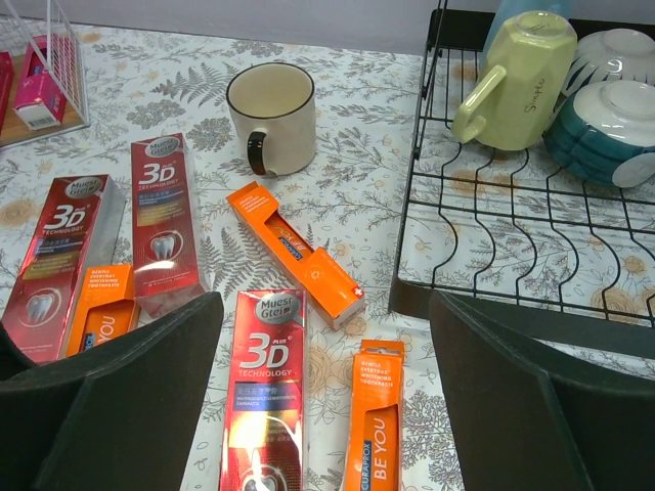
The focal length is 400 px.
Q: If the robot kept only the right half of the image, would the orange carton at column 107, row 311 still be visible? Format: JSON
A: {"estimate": "no"}
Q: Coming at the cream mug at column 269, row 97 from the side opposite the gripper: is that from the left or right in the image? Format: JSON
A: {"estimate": "left"}
